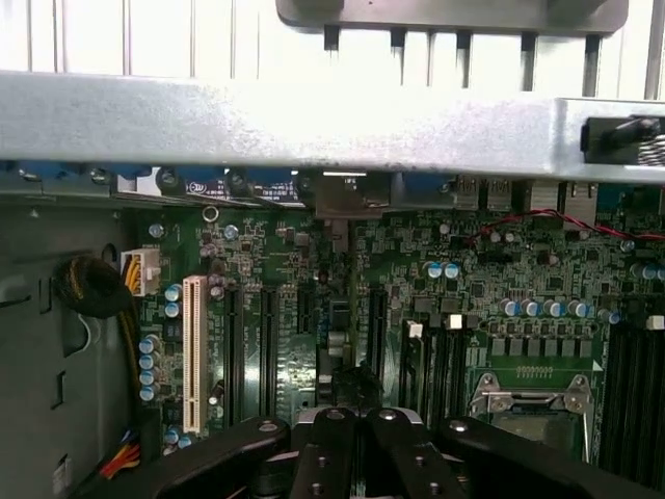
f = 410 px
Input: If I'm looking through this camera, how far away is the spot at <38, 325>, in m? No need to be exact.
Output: 0.16m from the camera.
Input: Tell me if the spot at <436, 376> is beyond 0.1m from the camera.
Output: yes
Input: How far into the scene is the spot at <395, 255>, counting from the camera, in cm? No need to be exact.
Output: Somewhere near 23cm.
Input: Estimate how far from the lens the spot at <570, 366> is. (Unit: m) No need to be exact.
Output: Roughly 0.24m from the viewpoint.
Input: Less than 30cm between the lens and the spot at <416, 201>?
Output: yes
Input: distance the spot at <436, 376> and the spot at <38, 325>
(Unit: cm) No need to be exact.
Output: roughly 20cm
